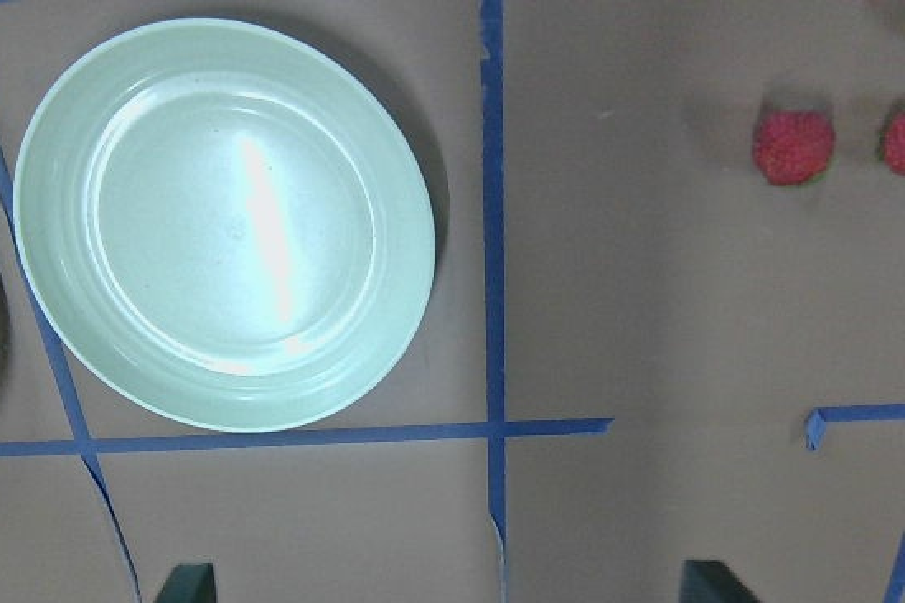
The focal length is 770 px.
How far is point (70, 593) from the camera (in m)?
0.505
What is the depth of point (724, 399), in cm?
40.9
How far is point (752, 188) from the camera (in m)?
0.357
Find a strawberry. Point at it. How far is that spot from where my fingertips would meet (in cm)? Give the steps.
Where the fingertips would meet: pixel (445, 580), depth ≈ 15.9 cm
Strawberry: pixel (793, 144), depth ≈ 32.1 cm
Forward = object depth - fingertip depth = 32.1 - 15.9 = 16.2 cm
Right of the fingertips ≈ 15.7 cm
Down from the fingertips ≈ -14.3 cm
Straight-line distance = √(forward² + right² + down²) = √(16.2² + 15.7² + (-14.3)²) = 26.7 cm
